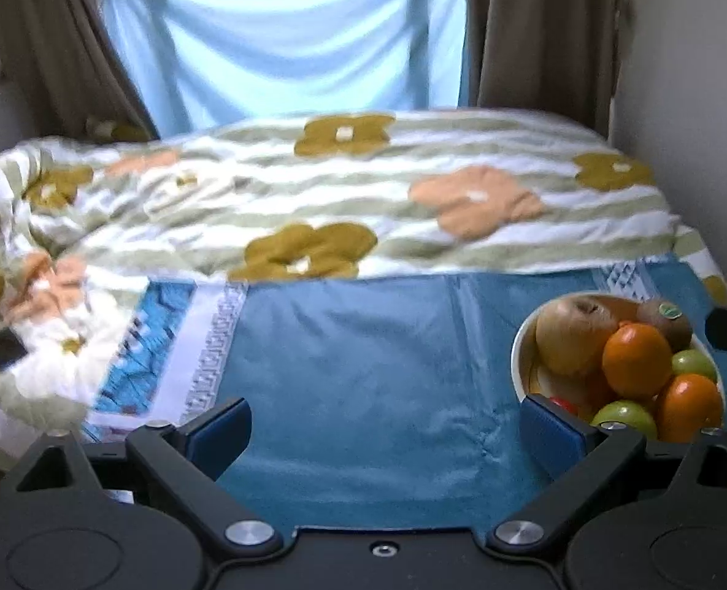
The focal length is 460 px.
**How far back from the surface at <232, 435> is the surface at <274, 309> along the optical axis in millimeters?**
359

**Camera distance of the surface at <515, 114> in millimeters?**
1320

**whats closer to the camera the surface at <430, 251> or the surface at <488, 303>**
surface at <488, 303>

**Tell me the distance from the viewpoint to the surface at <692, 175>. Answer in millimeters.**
998

